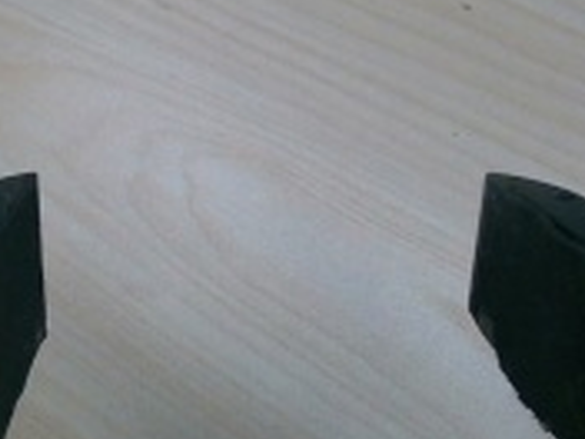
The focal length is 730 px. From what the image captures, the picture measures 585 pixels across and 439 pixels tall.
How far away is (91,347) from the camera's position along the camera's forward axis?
158 mm

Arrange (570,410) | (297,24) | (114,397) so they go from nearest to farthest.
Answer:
(570,410) < (114,397) < (297,24)

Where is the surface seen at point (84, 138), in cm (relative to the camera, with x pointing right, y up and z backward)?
(-5.5, 2.1, -18.3)

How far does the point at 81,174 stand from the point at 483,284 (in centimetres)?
10.9

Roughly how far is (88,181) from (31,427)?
0.199 ft

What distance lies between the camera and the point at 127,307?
163mm

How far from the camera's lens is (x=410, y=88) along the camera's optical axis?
0.20 meters

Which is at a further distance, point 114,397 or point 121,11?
point 121,11

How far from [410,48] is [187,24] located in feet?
0.21

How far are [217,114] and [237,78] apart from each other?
1.4 cm

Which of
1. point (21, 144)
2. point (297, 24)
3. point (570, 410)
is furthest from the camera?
point (297, 24)

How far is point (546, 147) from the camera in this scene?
0.20 m

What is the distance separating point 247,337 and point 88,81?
83 millimetres

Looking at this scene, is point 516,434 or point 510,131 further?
point 510,131

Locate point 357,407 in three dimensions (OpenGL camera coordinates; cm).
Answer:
(1.3, -4.0, -16.0)

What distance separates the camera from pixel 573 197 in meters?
0.10

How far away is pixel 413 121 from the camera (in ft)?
0.66

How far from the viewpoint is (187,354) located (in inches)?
6.32

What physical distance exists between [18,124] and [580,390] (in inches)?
5.84

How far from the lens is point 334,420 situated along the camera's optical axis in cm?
15.8

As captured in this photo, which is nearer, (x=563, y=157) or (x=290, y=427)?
(x=290, y=427)

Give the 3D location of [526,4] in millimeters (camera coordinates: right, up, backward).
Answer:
(70, 66, -227)

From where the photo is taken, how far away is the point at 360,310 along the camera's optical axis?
171 mm
